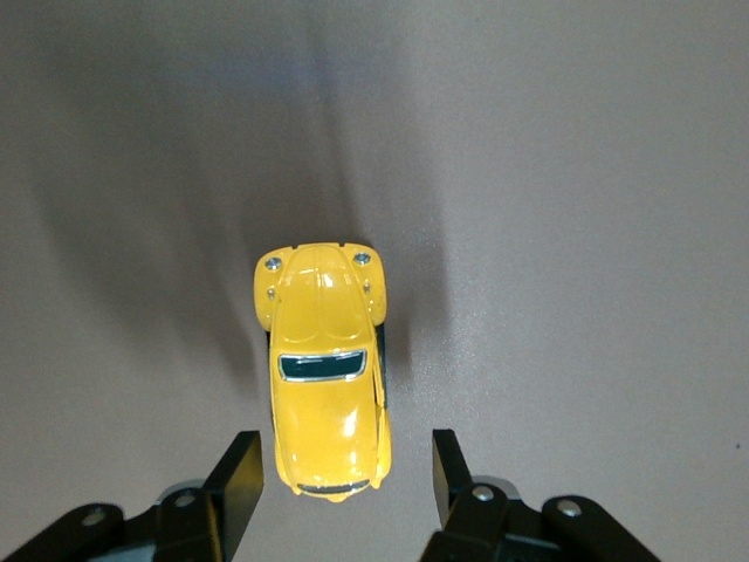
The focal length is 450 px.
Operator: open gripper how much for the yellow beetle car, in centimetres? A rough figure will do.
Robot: approximately 4cm
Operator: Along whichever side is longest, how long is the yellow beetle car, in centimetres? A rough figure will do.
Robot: approximately 9cm
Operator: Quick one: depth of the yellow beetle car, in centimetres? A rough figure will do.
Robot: approximately 14cm
